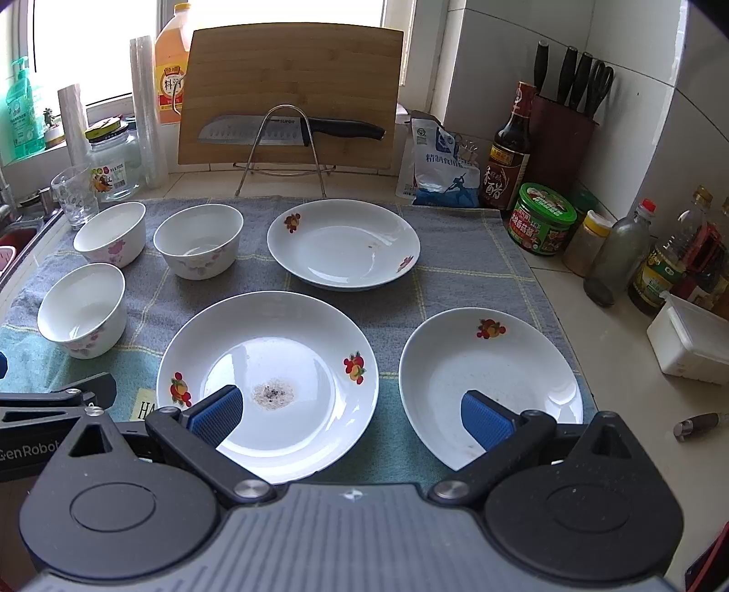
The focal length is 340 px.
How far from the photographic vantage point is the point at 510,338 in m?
0.31

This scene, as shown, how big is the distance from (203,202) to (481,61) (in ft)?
1.71

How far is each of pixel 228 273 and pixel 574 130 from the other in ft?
1.84

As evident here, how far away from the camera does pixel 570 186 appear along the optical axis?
48.0cm

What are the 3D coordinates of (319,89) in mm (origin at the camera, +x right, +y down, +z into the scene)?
(-51, -332, 439)

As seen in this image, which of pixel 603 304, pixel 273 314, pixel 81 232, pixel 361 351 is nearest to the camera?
pixel 361 351

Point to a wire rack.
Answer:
[291,132]

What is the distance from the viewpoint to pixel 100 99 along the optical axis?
536 mm

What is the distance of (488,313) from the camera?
0.32m

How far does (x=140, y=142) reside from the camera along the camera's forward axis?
458 mm

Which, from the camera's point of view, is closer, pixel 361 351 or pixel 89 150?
pixel 361 351

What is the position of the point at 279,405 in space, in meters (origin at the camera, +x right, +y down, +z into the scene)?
(-0.058, 0.079, 0.256)

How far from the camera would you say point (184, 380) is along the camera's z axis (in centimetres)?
25.0

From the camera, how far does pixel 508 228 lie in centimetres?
49.6

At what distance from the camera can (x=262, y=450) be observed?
229mm

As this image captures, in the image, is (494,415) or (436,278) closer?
(494,415)

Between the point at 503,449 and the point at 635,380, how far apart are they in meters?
0.41

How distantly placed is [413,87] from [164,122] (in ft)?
1.59
